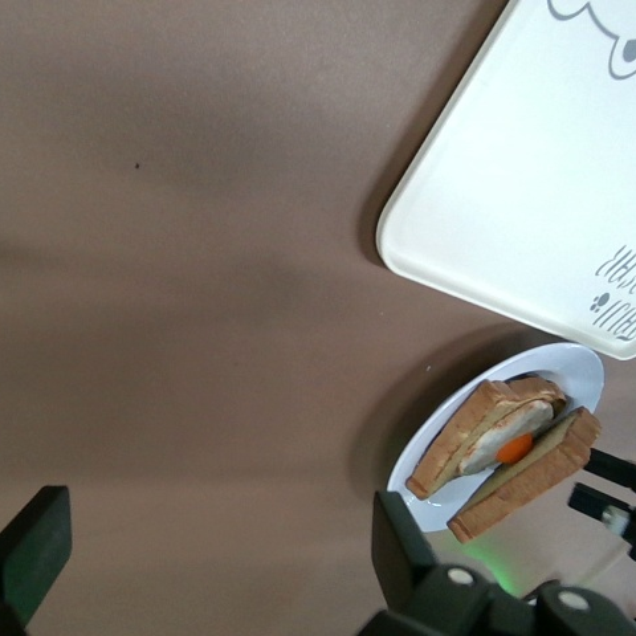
**Relative to the orange yolk, is the camera's pointing error a leftward one?
Options: yes | no**
yes

**Suppose a hand presses on the camera-view right side of the orange yolk and shoves it sideways; will the orange yolk go toward the gripper or away from the gripper?
Options: toward the gripper | away from the gripper**
toward the gripper

**To protect a centred gripper from the plate at (570, 365), on which side should a bumper pad go, left or right?
Options: left | right**
right

